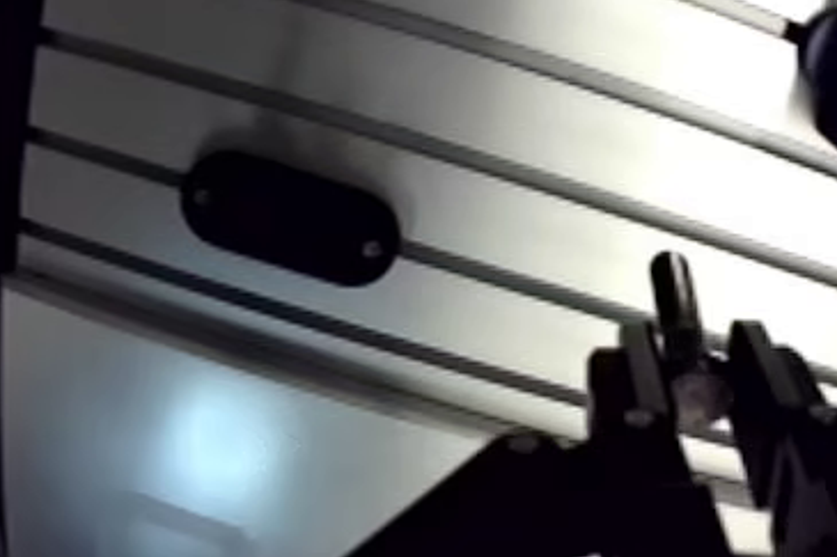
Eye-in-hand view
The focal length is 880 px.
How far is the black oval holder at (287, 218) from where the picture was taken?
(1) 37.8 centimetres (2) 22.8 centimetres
(1) 37.8 centimetres

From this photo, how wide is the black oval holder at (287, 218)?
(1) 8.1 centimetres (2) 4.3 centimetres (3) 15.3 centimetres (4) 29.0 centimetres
(2) 4.3 centimetres

